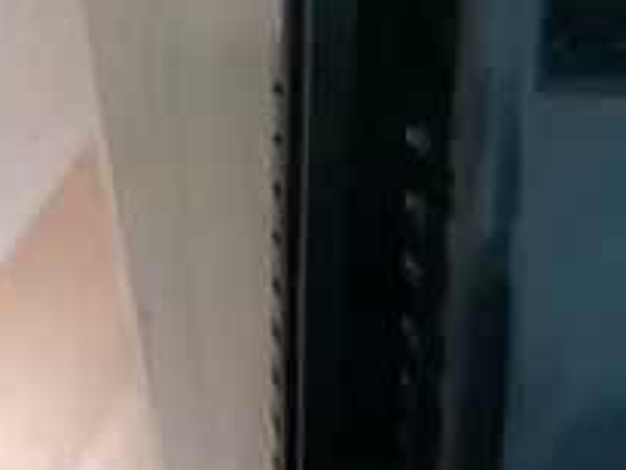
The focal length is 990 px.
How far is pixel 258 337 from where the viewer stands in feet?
0.68

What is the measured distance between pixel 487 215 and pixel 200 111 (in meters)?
0.12

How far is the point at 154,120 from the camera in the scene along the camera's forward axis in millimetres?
194

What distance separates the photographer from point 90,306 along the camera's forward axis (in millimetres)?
196

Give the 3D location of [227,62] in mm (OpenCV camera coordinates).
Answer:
(-17, -33, 197)

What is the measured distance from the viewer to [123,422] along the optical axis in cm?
20.2

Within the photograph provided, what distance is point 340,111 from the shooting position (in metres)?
0.12

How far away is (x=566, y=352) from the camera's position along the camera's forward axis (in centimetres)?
16.0

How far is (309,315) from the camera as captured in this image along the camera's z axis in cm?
11.7

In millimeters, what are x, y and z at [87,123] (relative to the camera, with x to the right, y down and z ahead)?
(-43, -21, 190)

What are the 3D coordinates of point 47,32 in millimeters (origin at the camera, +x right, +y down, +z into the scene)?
(-49, -37, 186)

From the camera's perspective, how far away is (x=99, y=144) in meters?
0.19

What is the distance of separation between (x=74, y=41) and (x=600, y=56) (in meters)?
0.09

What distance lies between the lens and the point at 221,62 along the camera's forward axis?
0.20 meters

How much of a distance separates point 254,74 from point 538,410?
8.6 cm

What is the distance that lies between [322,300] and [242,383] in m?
0.10
